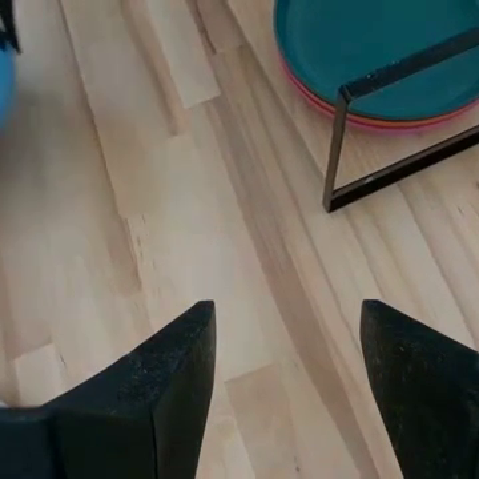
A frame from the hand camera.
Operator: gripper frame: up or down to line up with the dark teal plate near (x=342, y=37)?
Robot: up
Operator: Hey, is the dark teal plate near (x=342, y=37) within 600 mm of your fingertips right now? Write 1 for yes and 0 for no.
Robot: 1
